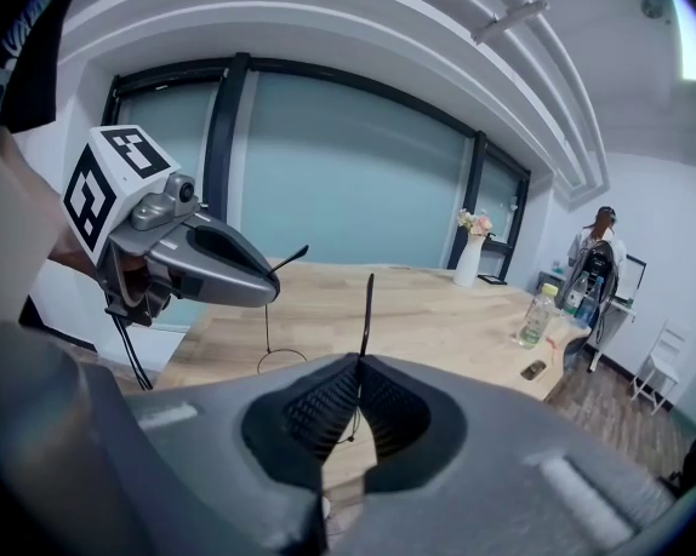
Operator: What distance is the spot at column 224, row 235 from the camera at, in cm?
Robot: 15.3 centimeters
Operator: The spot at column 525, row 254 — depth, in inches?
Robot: 55.0 inches
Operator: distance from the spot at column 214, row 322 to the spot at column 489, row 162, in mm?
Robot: 2026 millimeters
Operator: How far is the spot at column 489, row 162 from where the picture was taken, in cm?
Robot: 116.5 centimeters
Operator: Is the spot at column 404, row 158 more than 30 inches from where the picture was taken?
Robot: yes
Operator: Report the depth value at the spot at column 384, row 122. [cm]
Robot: 90.6 centimeters
